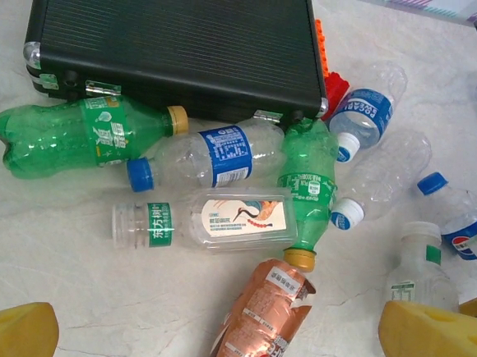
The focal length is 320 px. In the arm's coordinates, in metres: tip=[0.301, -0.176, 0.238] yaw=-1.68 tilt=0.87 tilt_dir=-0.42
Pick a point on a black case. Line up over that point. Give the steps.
Black case: pixel (225, 59)
Spot straight below the gripper: (132, 320)
Offset right in the image ~ 0.063 m
Offset up in the image ~ 0.245 m
Image right, in the arm's axes = (cos(yaw), sin(yaw)) = (cos(-1.68), sin(-1.68)) = (-0.109, -0.994)
Image up, in the arm's axes = (-sin(yaw), cos(yaw)) = (0.994, -0.109)
Move = offset right * image right + offset up * image up = 0.063 * (-0.109, -0.994) + 0.245 * (0.994, -0.109) = (0.237, -0.089) m
Target = tip + move = (0.301, -0.176) + (0.237, -0.089) = (0.538, -0.265) m
Distance to move = sqrt(0.237**2 + (-0.089)**2) = 0.253 m
Lined up before moving (within 0.02 m)? 0.253 >= 0.02, so no
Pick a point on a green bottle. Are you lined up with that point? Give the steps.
Green bottle: pixel (99, 130)
Spot straight below the gripper: (132, 320)
Offset right in the image ~ -0.045 m
Offset up in the image ~ 0.147 m
Image right, in the arm's axes = (cos(yaw), sin(yaw)) = (cos(-1.68), sin(-1.68)) = (-0.109, -0.994)
Image up, in the arm's axes = (-sin(yaw), cos(yaw)) = (0.994, -0.109)
Move = offset right * image right + offset up * image up = -0.045 * (-0.109, -0.994) + 0.147 * (0.994, -0.109) = (0.151, 0.029) m
Target = tip + move = (0.301, -0.176) + (0.151, 0.029) = (0.452, -0.147) m
Distance to move = sqrt(0.151**2 + 0.029**2) = 0.154 m
Lined up (within 0.02 m)? 0.154 >= 0.02, so no
